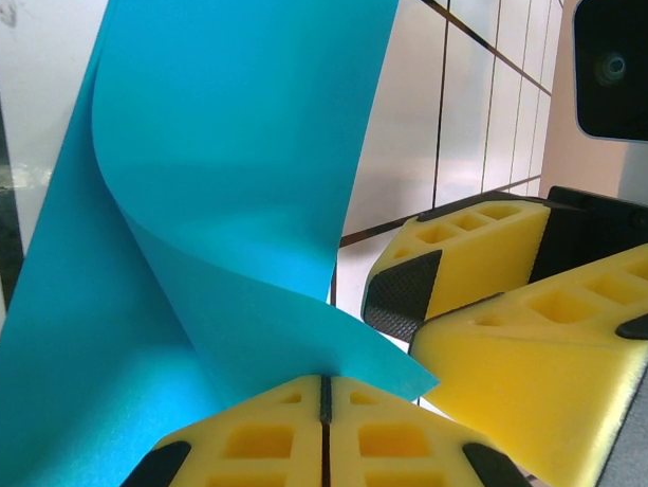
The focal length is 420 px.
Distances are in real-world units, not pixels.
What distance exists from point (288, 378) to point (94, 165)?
0.058 meters

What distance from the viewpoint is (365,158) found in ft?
0.534

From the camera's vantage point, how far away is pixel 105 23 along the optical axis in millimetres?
76

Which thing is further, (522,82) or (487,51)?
(522,82)

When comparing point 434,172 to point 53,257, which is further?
point 434,172

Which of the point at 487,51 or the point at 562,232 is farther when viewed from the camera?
the point at 487,51

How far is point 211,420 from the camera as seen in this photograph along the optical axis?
7.1 cm

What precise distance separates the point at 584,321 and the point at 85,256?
0.316 feet

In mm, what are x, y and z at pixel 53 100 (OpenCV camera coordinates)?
(-47, -25, 71)

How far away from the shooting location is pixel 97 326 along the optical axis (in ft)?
0.275

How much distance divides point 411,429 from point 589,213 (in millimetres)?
104

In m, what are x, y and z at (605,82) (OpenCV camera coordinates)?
(0.086, -0.049, 0.127)

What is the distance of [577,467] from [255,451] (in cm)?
6.0

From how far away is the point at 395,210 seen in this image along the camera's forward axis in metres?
0.193

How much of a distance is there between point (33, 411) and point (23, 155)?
0.046 m

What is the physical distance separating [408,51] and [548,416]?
0.154 m

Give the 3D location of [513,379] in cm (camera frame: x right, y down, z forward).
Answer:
(3.7, 2.6, 8.1)

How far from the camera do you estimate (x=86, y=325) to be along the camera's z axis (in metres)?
0.082

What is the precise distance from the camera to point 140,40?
0.082m

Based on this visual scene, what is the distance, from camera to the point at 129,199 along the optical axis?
3.37 inches

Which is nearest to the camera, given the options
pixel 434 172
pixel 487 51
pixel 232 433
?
pixel 232 433

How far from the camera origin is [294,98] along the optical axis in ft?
0.404

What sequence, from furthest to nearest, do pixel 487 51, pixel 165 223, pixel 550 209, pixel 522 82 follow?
1. pixel 522 82
2. pixel 487 51
3. pixel 550 209
4. pixel 165 223
